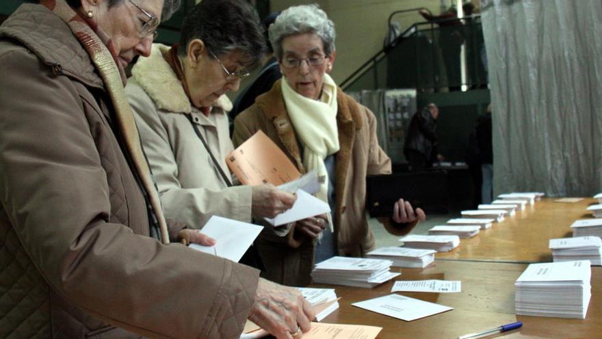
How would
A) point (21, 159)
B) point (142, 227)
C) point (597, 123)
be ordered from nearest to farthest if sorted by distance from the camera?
1. point (21, 159)
2. point (142, 227)
3. point (597, 123)

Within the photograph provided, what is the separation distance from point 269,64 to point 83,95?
245 cm

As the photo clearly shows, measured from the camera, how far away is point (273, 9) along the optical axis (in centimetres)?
1284

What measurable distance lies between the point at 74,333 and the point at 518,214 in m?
2.85

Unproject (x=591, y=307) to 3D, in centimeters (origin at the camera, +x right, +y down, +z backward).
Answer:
(75, 35, -145)

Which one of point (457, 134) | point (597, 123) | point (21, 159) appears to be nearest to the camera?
point (21, 159)

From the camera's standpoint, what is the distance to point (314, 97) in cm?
271

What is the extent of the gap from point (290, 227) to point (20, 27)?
1.42 metres

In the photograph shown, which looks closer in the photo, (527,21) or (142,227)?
(142,227)

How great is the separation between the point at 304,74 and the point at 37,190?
6.02 feet

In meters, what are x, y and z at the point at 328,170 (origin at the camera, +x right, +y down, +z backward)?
(0.13, 0.00, -2.63)

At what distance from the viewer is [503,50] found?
459 centimetres

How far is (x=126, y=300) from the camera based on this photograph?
0.92 m

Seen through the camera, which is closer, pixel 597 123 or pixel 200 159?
pixel 200 159

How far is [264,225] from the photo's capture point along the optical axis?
7.41 feet

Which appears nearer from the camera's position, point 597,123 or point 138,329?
point 138,329

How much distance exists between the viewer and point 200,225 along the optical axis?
6.04ft

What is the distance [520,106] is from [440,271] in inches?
116

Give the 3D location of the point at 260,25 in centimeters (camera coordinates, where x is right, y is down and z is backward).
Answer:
(-14, -52, -203)

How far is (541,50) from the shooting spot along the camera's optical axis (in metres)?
4.42

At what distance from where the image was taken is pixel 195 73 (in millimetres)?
2008

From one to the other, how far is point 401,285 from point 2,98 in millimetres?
1280

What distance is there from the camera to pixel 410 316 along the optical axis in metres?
1.45
